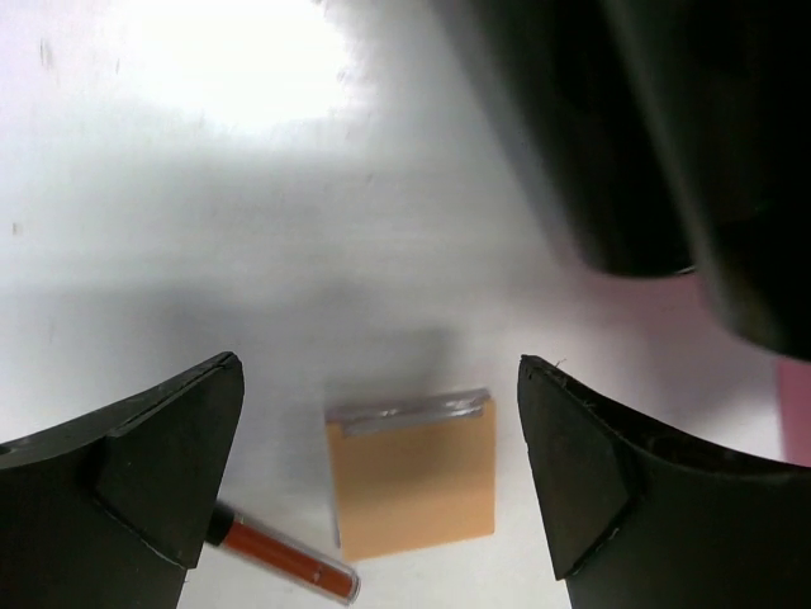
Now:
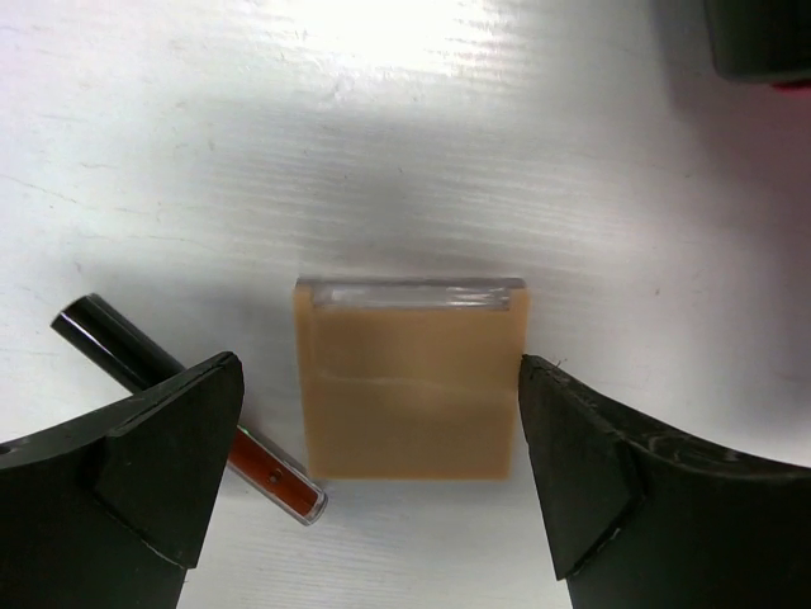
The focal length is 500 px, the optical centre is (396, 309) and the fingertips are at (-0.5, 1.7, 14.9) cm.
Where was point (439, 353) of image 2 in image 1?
[438, 454]
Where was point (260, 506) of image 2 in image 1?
[303, 598]
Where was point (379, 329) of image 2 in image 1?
[393, 445]
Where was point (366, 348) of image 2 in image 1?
[384, 461]
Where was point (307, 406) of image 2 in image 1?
[338, 513]
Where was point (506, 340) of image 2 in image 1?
[483, 437]
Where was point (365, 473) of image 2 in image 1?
[389, 553]
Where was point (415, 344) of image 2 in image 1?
[420, 452]
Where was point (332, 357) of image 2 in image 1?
[359, 472]
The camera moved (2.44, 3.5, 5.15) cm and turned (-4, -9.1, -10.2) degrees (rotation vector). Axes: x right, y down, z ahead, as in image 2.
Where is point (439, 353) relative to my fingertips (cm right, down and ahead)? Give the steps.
Match in image 1: (438, 454)
Lens distortion: small
With the camera's turn undone = (438, 454) rotated by (4, 9.1, 10.2) degrees = (494, 432)
Shift in y = 432 - 353 = 79 px
Pixels from centre = 432 - 309 = 123 px
Depth = (focal length × move down - pixels from centre × move ahead) / shift = (500 × 3.5 - 123 × 5.15) / 79 = (1750 - 633.45) / 79 = 1116.55 / 79 = 14.1 cm
Right of the camera = (x - centre x) × depth / focal length = (439 - 396) × 14.1 / 500 = 1.2 cm
Down from the camera = (y - centre y) × depth / focal length = (353 - 309) × 14.1 / 500 = 1.2 cm
Offset = (right, down, depth) - fingertips = (1.2, 1.2, 14.1) - (-0.5, 1.7, 14.9) = (1.7, -0.5, -0.8) cm
Between the fingers? yes
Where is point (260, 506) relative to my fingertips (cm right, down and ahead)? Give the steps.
Match in image 1: (303, 598)
Lens distortion: small
With the camera's turn undone = (303, 598) rotated by (4, 9.1, 10.2) degrees = (341, 535)
Shift in x = 341 - 260 = 81 px
Pixels from centre = 341 - 396 = -55 px
Depth = (focal length × move right - pixels from centre × move ahead) / shift = (500 × 2.44 - (-55) × 5.15) / 81 = (1220 - (-283.25)) / 81 = 1503.25 / 81 = 18.6 cm
Right of the camera = (x - centre x) × depth / focal length = (260 - 396) × 18.6 / 500 = -5.1 cm
Down from the camera = (y - centre y) × depth / focal length = (506 - 309) × 18.6 / 500 = 7.3 cm
Offset = (right, down, depth) - fingertips = (-5.1, 7.3, 18.6) - (-0.5, 1.7, 14.9) = (-4.6, 5.6, 3.7) cm
Between the fingers? no
